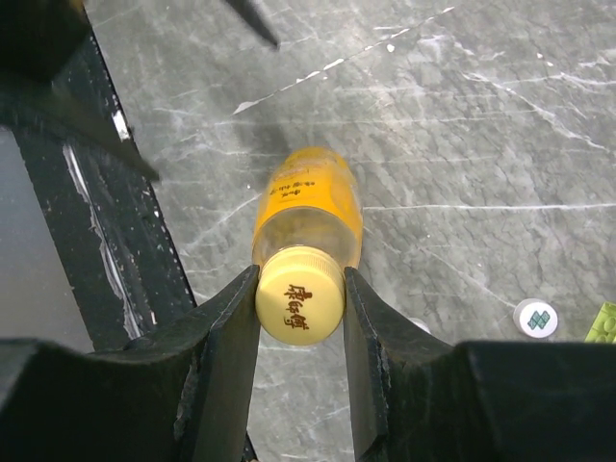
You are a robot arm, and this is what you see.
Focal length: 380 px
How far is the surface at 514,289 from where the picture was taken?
31.3 cm
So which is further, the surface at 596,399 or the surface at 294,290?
the surface at 294,290
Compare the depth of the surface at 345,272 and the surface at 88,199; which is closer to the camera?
the surface at 345,272
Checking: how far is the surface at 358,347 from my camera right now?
8.7 cm
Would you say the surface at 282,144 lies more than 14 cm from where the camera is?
yep
